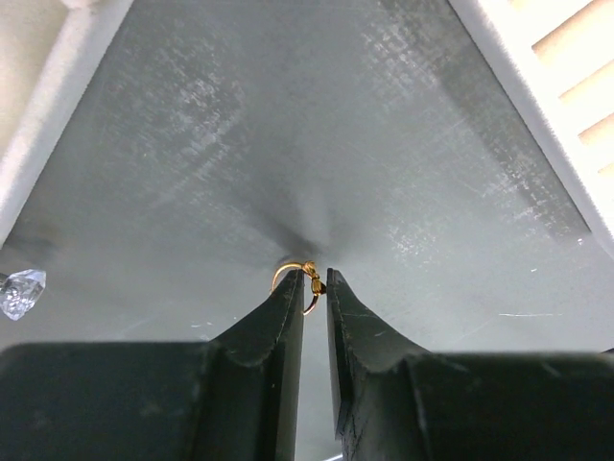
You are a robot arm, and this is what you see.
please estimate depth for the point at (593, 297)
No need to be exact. 177mm
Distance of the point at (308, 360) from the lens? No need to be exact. 207mm
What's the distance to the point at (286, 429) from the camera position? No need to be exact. 80mm
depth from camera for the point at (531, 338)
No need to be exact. 200mm
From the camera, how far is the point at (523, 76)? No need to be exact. 81mm
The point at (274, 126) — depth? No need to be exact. 114mm
